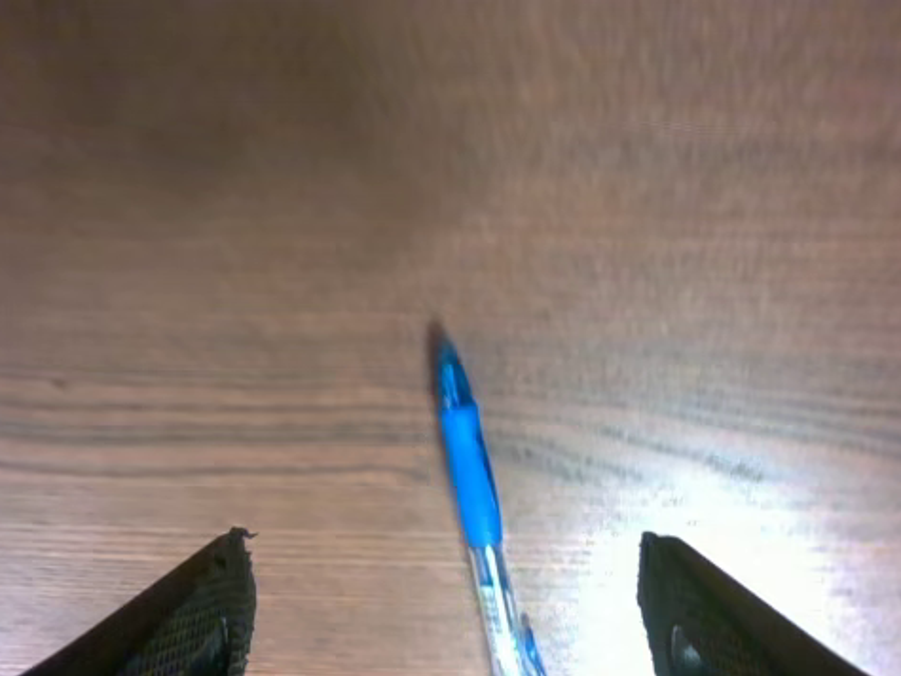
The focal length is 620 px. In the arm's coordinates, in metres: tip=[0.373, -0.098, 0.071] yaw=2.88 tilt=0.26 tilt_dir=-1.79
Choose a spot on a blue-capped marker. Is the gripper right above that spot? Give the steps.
Blue-capped marker: pixel (484, 549)
Spot straight below the gripper: (455, 420)
Error right in the picture ≈ 0.009 m
Error up in the picture ≈ -0.039 m
Picture right, in the arm's axes = (cos(yaw), sin(yaw)) = (cos(2.88), sin(2.88)) = (-0.966, 0.259)
Picture up, in the arm's axes = (-sin(yaw), cos(yaw)) = (-0.259, -0.966)
Move = error right × picture right + error up × picture up = 0.009 × (-0.966, 0.259) + (-0.039) × (-0.259, -0.966) = (0.001, 0.040) m
Goal = tip + move = (0.373, -0.098) + (0.001, 0.040) = (0.374, -0.058) m
Distance to move = √(0.001² + 0.040²) = 0.040 m
Lined up (within 0.02 m)? 0.040 ≥ 0.02, so no
